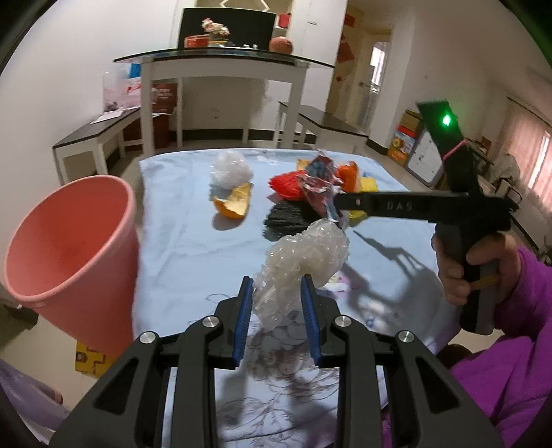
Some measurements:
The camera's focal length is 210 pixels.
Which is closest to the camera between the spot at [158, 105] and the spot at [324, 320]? the spot at [324, 320]
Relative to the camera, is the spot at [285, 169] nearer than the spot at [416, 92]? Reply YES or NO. YES
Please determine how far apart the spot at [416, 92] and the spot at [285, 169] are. 2.90 metres
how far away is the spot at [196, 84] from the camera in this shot 1.45 metres
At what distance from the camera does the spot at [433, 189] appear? 1.95 metres
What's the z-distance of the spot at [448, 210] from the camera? 0.11 metres
